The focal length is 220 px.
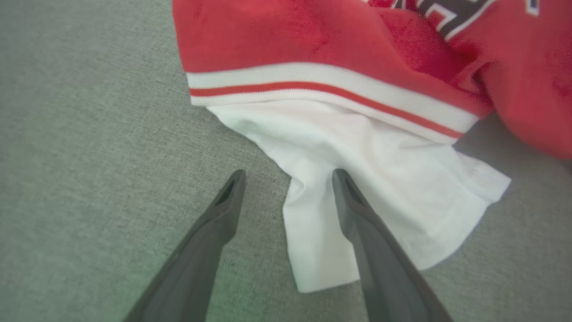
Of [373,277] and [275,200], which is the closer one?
[373,277]

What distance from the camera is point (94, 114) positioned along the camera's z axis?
11.4 cm

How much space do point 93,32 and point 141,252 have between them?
0.14 meters

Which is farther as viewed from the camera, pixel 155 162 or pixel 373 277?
pixel 155 162

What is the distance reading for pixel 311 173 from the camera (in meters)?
0.11

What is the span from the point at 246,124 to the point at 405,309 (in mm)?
98

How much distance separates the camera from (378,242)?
7.0 centimetres

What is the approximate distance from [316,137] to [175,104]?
0.08m

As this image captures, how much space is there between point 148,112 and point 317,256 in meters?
0.12

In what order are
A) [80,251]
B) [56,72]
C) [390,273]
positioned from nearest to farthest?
[390,273], [80,251], [56,72]

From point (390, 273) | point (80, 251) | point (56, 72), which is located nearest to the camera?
point (390, 273)

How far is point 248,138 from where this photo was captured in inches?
4.68

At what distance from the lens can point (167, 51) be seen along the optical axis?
134 millimetres

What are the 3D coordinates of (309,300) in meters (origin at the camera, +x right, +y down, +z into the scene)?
(0.011, 0.061, 0.100)

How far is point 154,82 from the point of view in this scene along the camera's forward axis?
4.84 inches

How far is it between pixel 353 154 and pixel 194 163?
3.18 inches

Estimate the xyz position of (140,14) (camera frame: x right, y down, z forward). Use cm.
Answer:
(-10.2, -10.9, 14.5)

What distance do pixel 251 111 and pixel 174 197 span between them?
58 millimetres

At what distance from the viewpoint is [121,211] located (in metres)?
0.10

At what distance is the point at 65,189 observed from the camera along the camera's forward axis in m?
0.10

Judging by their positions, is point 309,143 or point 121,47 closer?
point 309,143

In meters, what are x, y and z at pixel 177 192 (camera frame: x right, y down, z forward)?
(-0.054, 0.011, 0.107)

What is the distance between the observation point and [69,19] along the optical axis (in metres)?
0.14
